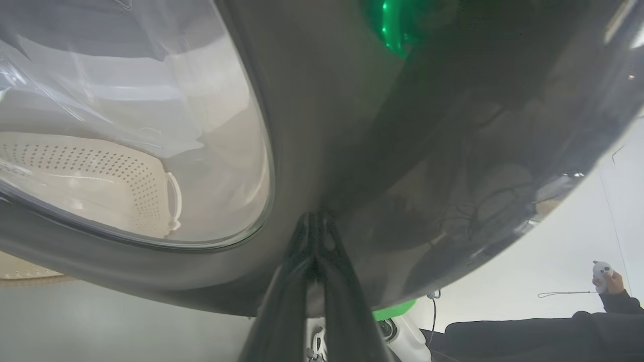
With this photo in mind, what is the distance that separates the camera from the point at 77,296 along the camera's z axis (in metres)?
0.404

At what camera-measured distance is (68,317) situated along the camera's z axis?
15.04 inches

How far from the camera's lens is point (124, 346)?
16.06 inches

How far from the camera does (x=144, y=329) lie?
1.438 ft

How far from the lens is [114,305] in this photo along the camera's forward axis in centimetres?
43.0
